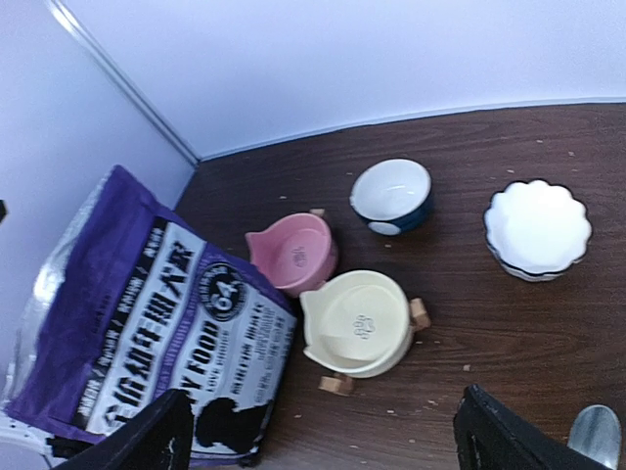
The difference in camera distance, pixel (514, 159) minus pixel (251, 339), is 10.1 centimeters.
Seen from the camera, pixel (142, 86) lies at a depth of 73.6 centimeters.
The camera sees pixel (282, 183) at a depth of 66.8 centimeters.
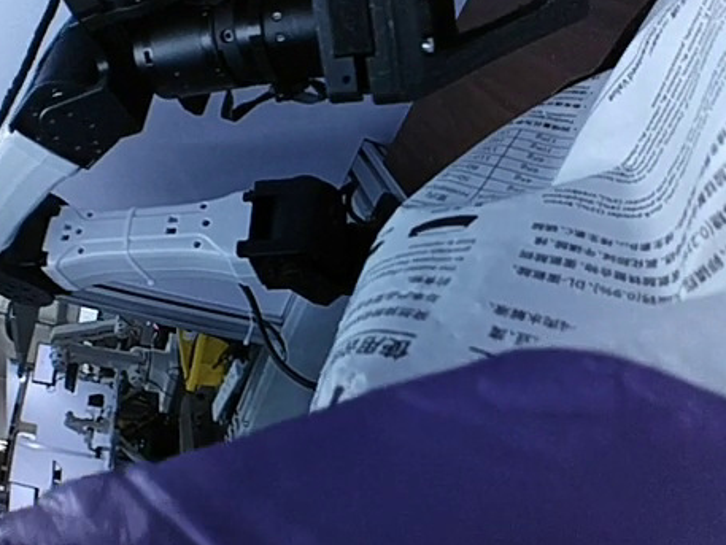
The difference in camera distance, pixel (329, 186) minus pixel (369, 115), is -17.5 centimeters.
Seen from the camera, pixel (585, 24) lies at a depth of 34.4 centimeters.
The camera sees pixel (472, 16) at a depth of 48.6 centimeters.
